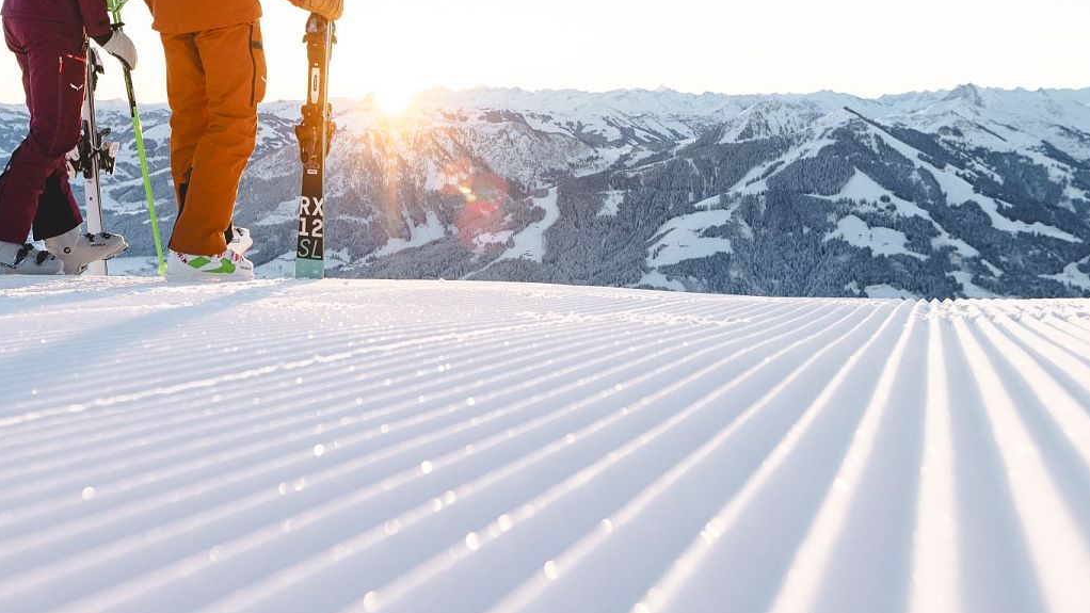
Q1. farther from camera: the black ski @ column 318, row 39 or the maroon ski pants @ column 45, row 140?
A1. the black ski

Q2. the depth at the green ski pole @ column 116, row 17, in m?
A2. 4.14 m

Q3. Give the depth of the spot at pixel column 235, row 25 relative to the camera. [m]
A3. 3.67 m

Q4. How distant is the orange ski pants @ column 211, row 127 from the black ski @ column 318, row 39, in m?
A4. 1.00 m

Q5. I'd like the distance from the camera to the woman in maroon ski suit. [m]
A5. 3.61 m

Q6. How far off is the spot at pixel column 236, row 23 from whoever took this picture, in m?
A6. 3.67 m

Q7. Along the viewing direction, how far away is the orange ski pants @ column 211, row 127, in m?
A7. 3.74 m

